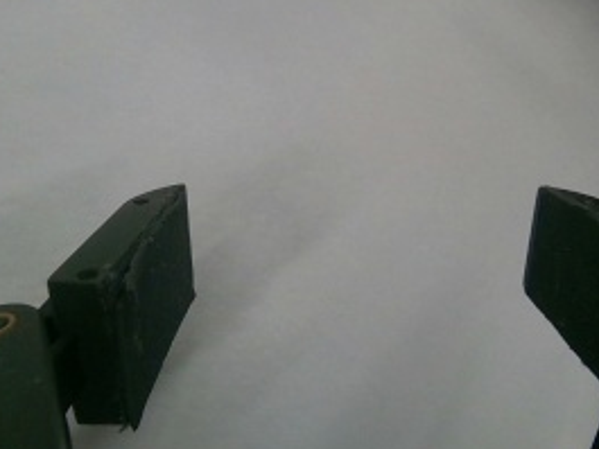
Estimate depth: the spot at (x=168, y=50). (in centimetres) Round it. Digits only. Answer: 16
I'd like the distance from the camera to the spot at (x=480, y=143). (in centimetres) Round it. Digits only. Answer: 20
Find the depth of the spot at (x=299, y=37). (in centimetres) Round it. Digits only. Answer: 18
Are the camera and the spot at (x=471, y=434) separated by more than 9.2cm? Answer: Yes.
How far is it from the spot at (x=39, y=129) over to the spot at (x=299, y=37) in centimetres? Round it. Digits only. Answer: 9
